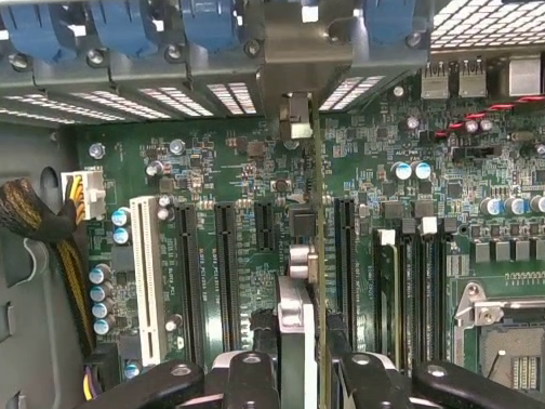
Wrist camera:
depth reading for the point at (9, 86) (cm) ... 11.0
farther one between the point at (185, 76) and the point at (430, 65) ... point at (430, 65)
deeper object, the point at (185, 37) vs the point at (92, 387) ... point at (92, 387)
the shared motherboard at (241, 167) distance to camera (cm) ... 22.0
the point at (319, 25) observed depth (cm) ... 10.7
